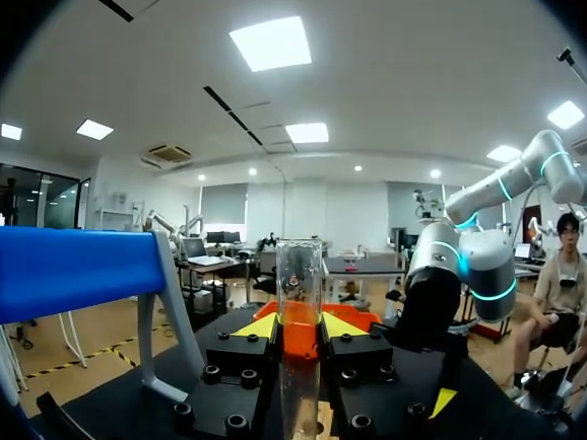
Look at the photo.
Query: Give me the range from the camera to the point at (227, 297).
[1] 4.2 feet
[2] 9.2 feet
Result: 2
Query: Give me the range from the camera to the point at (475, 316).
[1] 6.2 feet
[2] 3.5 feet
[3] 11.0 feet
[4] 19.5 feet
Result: 1
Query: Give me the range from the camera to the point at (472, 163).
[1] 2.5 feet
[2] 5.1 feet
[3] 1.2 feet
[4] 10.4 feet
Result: 4
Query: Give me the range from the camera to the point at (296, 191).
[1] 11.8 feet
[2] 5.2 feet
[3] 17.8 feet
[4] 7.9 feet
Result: 3
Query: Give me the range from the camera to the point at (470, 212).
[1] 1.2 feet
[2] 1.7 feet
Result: 2
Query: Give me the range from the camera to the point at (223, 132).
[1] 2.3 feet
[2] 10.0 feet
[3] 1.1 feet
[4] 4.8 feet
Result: 2
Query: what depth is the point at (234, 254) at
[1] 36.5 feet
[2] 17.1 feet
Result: 2
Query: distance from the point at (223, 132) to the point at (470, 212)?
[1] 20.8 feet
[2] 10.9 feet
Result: 2
